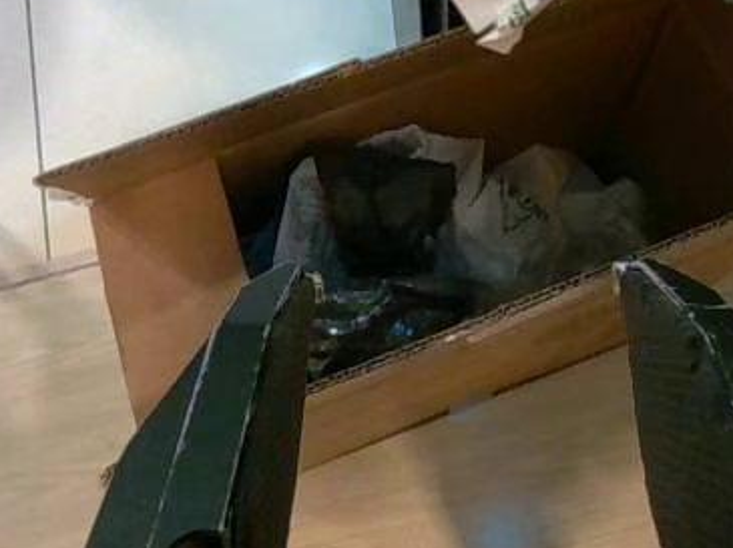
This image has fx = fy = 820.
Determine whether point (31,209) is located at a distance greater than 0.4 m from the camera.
Yes
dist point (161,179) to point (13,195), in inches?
17.0 in
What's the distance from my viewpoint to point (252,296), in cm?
9.5 cm
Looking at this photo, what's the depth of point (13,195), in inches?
34.4 in
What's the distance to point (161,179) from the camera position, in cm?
51.7 cm
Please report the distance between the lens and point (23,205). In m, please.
0.871 m
